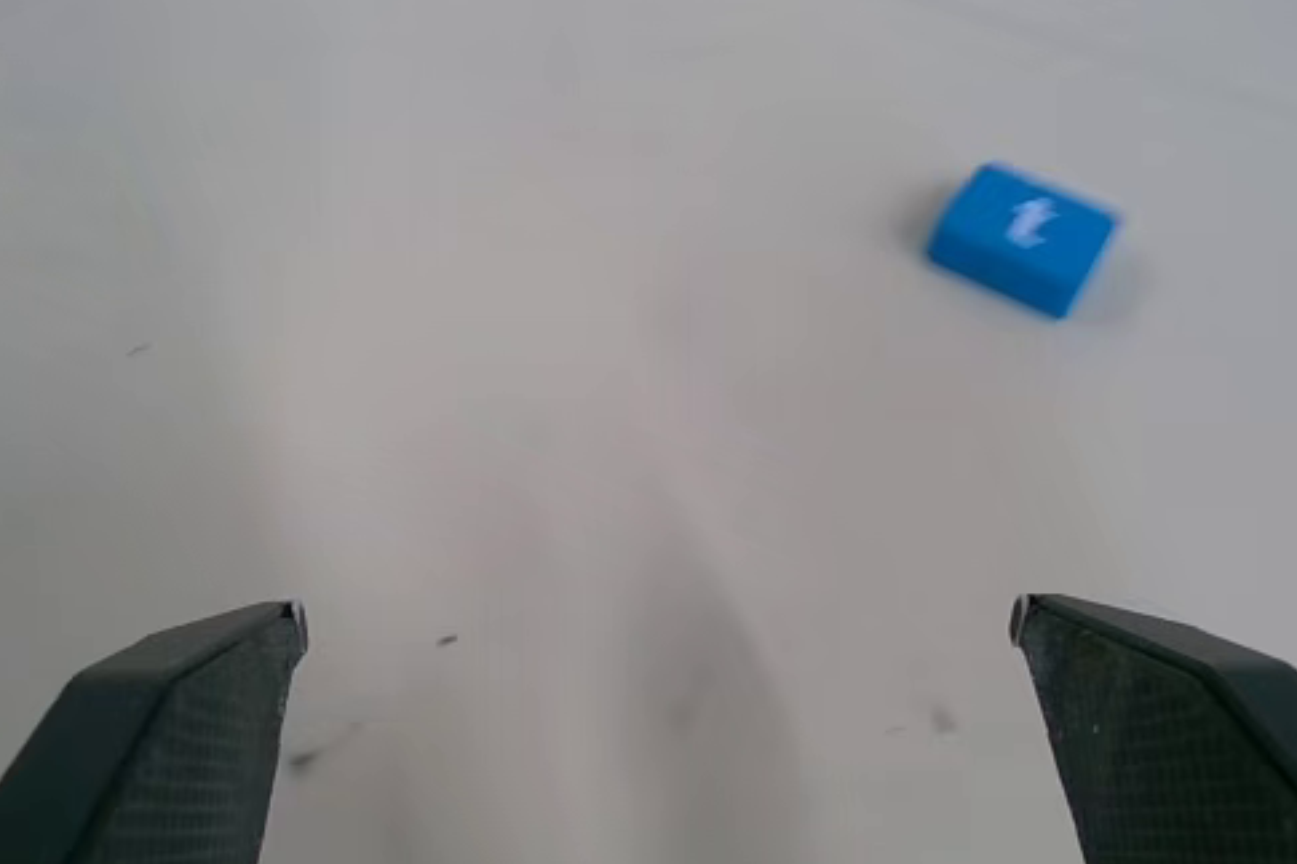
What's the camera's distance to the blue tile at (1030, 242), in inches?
8.8 in
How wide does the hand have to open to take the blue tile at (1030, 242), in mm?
33 mm
